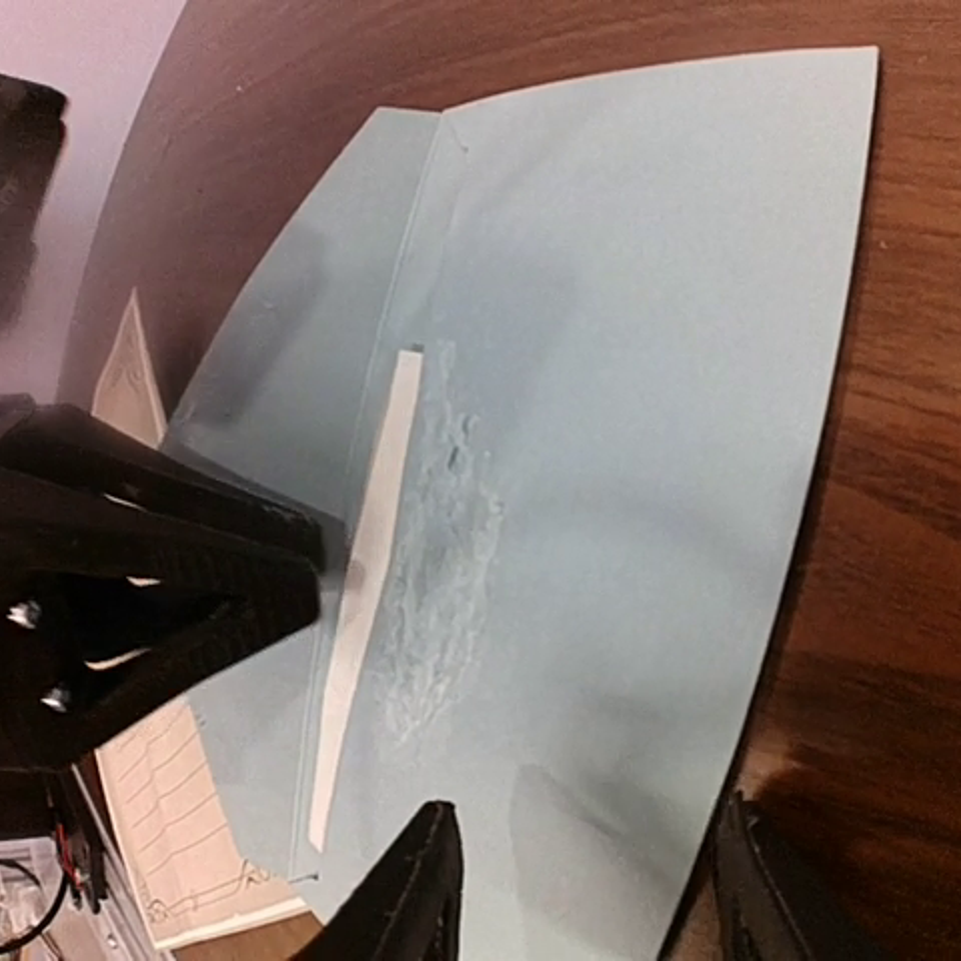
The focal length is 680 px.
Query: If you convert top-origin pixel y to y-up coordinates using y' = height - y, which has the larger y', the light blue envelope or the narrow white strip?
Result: the light blue envelope
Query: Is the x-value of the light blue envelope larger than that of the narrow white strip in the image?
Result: yes
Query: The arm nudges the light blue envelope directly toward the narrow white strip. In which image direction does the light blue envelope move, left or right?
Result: left
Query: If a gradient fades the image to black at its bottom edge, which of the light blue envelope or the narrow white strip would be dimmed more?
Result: the narrow white strip
